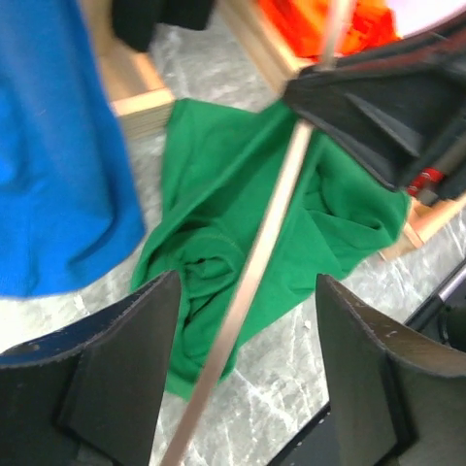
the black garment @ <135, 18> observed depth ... 333 mm
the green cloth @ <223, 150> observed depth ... 405 mm
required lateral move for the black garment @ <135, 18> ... left
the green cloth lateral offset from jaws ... 39 mm to the left
